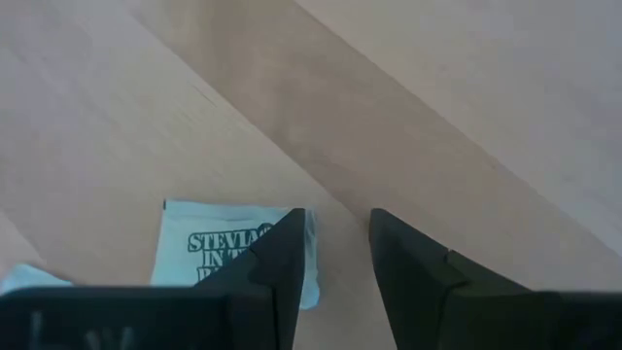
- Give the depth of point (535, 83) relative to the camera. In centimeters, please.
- 10.9 centimeters.
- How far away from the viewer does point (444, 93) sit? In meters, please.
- 0.112 meters.
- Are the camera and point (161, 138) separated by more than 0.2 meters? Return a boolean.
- False
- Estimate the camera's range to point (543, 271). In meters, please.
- 0.101 meters.
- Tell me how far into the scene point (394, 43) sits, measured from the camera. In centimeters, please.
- 11.8 centimeters.
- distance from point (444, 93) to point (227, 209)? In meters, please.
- 0.089 meters.
